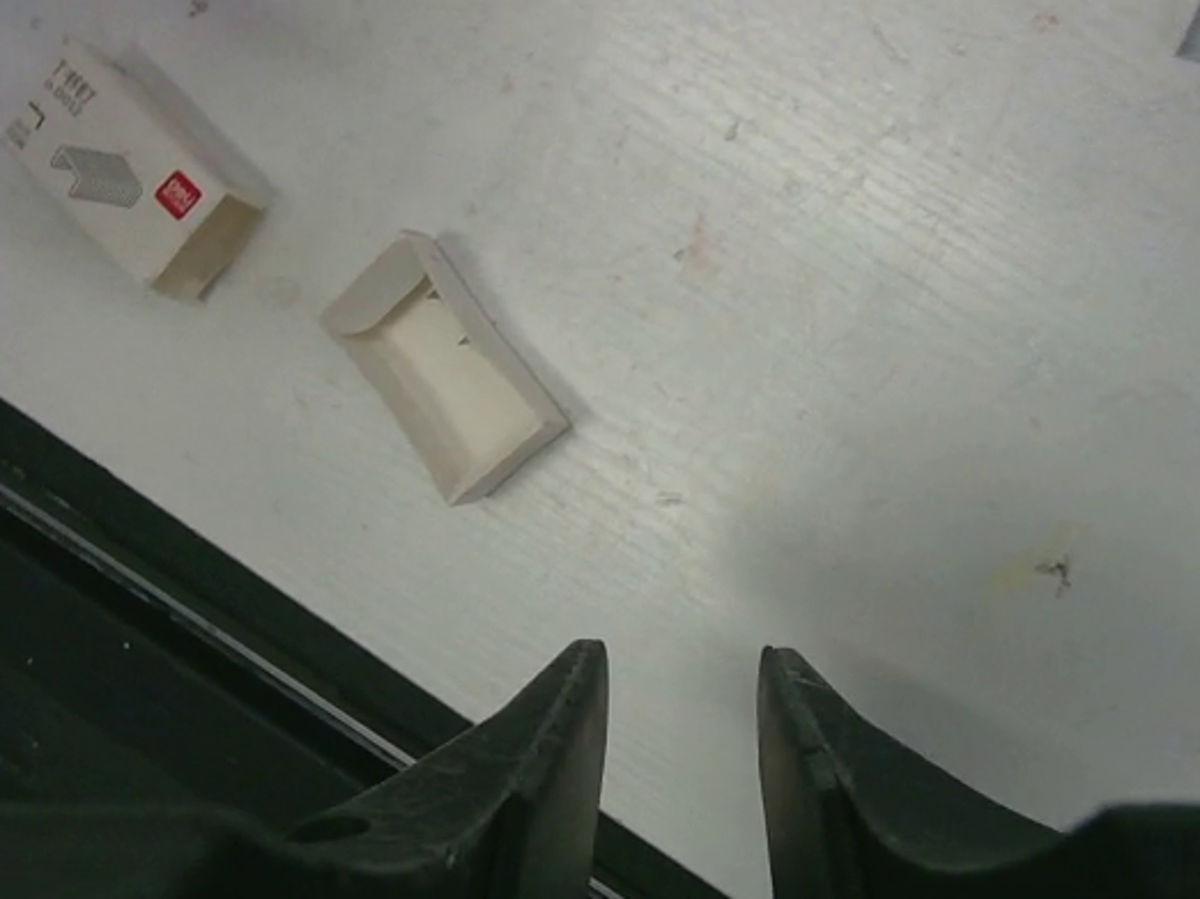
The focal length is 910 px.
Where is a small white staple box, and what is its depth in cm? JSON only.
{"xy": [102, 139], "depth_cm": 19.8}
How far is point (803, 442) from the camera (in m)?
0.192
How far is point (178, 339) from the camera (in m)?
0.222
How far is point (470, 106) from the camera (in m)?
0.195
